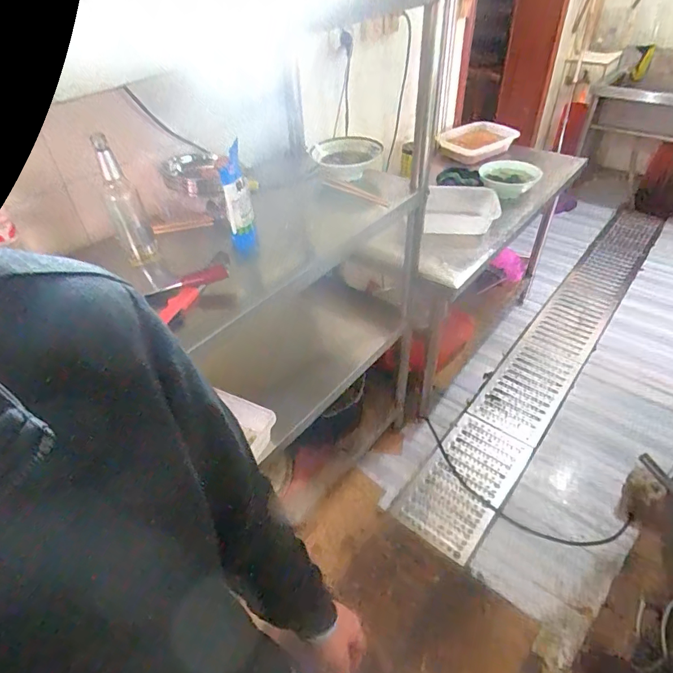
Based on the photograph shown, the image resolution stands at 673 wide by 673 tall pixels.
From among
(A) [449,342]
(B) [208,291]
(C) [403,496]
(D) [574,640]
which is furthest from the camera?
(A) [449,342]

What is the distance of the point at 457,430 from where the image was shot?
1884mm

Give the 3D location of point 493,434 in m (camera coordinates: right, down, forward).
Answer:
(0.639, 0.397, 1.871)

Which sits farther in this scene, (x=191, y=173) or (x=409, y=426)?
(x=409, y=426)

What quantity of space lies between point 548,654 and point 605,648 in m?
0.145

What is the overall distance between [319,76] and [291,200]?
417 millimetres

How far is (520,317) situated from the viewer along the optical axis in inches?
97.32

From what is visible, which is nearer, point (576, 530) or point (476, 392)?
point (576, 530)

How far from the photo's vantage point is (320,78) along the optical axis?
1010 mm

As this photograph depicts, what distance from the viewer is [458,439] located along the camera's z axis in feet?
6.078

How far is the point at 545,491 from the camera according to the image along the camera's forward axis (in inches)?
66.04

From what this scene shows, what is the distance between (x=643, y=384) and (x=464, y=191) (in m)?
1.391

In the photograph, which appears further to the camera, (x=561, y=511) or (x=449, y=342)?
(x=449, y=342)

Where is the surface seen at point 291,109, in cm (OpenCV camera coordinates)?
(-11.7, -59.4, 117.6)

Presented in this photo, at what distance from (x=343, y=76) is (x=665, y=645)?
1537 millimetres

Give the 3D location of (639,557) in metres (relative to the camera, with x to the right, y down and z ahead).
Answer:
(0.953, 0.694, 1.461)

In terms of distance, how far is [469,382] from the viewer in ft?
6.657

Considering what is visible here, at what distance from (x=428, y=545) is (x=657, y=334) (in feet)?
5.597

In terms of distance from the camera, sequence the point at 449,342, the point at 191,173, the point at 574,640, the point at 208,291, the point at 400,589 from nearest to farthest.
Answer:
the point at 208,291
the point at 191,173
the point at 574,640
the point at 400,589
the point at 449,342

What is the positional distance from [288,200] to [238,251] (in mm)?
432

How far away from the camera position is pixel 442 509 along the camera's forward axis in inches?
65.15

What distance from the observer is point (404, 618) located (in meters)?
1.430

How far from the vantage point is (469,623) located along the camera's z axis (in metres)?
1.387
